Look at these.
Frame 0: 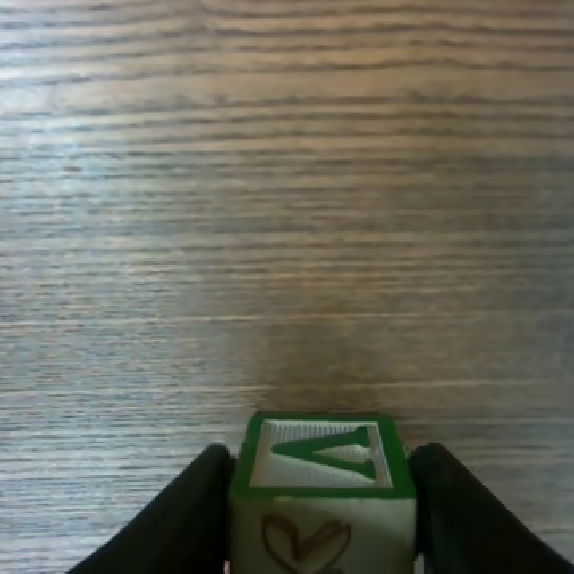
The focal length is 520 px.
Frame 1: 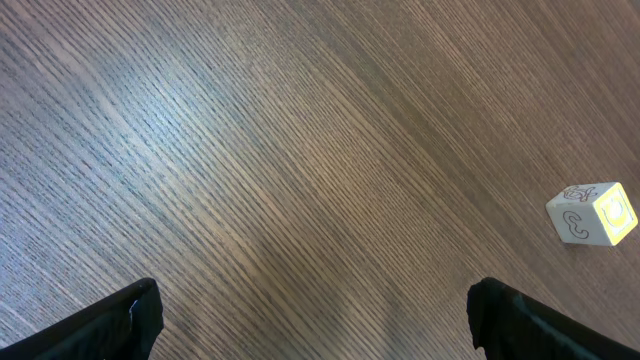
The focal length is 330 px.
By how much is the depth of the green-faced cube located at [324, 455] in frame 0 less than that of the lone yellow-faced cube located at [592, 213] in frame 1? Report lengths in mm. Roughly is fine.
105
